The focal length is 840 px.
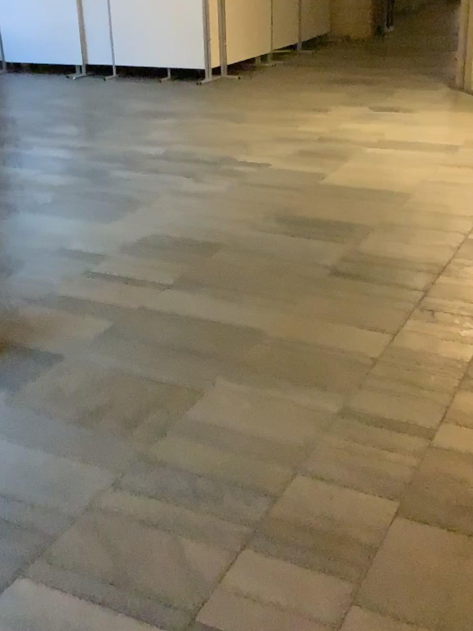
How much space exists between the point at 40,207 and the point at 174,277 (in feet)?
4.42

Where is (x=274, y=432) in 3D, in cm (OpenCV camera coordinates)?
(12, 36, 264)

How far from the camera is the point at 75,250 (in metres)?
4.14

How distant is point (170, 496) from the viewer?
2359 millimetres

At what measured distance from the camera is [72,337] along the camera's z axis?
327 centimetres

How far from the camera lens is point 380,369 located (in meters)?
3.00

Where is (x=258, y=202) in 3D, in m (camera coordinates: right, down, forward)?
(0.12, -0.64, 4.76)

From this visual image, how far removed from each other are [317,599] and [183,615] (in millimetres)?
310

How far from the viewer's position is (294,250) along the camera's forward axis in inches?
161

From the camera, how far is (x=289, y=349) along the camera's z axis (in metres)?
3.15

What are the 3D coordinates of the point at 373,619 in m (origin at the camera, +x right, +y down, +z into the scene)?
(0.30, 0.67, 1.92)

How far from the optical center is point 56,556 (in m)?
2.14

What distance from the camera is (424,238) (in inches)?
166

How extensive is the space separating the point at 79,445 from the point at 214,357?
0.68m

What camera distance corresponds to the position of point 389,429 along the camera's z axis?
2.64 m
